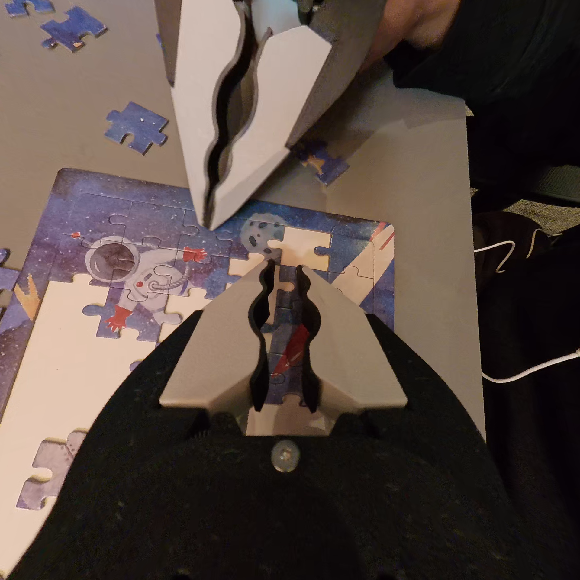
[request] the camera and point (23,425) more than 5.6 cm apart?
[reply] Yes
[request] the camera and point (225,382) more than 11 cm apart?
[reply] No
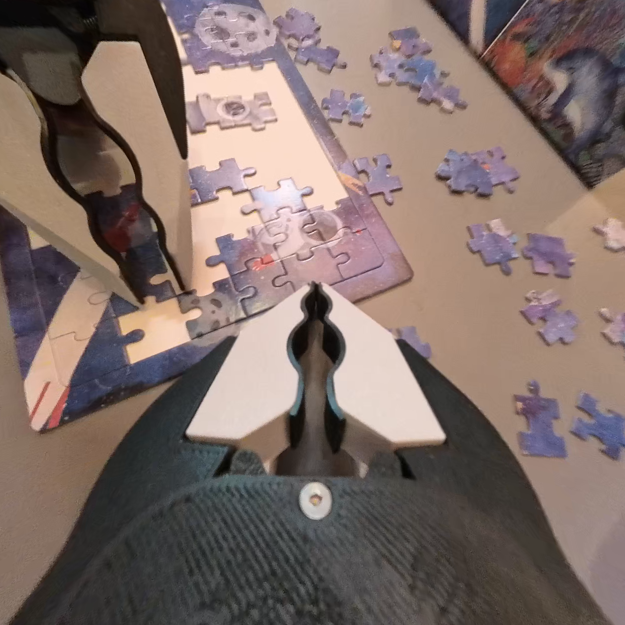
[request] the camera and point (83,20) more than 6 cm apart?
[reply] Yes
[request] the camera and point (246,441) more than 20 cm apart?
[reply] No
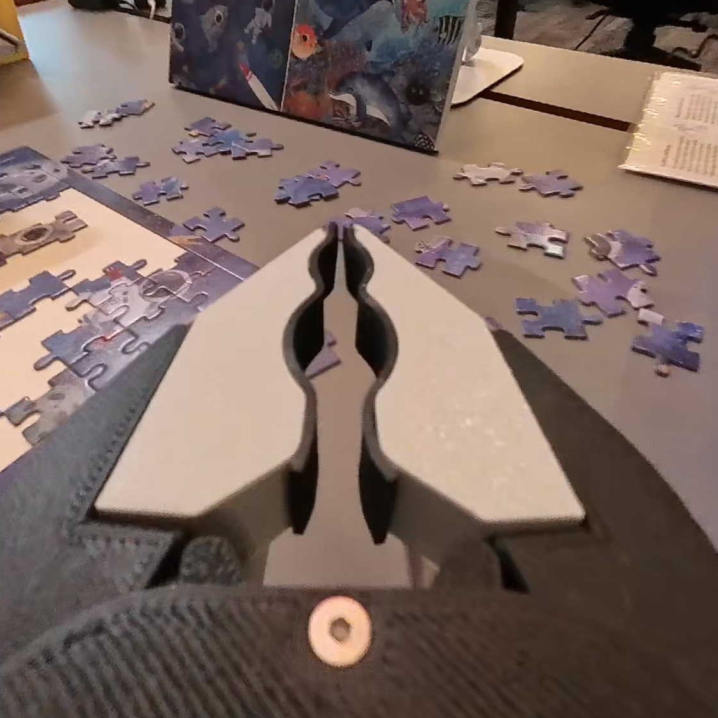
[request] the camera and point (421,477) more than 4 cm apart?
[reply] Yes
[request] the camera and point (414,289) more than 6 cm apart?
[reply] Yes
